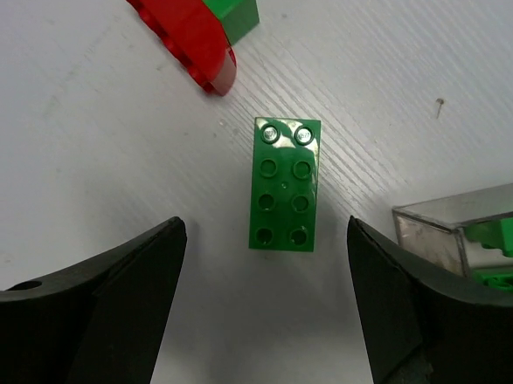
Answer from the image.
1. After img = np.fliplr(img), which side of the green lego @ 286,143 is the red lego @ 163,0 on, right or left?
Right
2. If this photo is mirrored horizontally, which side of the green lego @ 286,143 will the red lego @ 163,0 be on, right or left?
Right
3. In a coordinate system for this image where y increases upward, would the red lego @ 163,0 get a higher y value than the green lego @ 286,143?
Yes
